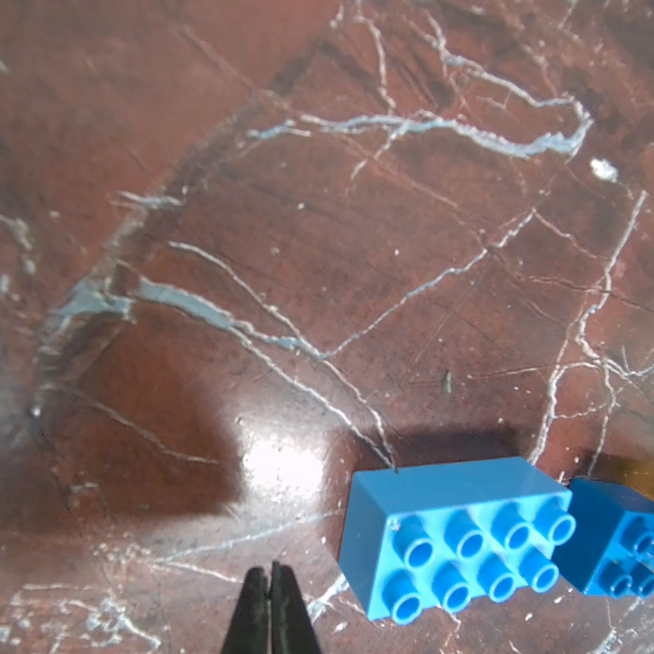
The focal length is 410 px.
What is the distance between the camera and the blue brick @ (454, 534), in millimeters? ~107 millimeters
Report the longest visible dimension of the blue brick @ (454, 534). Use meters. ~0.067 meters
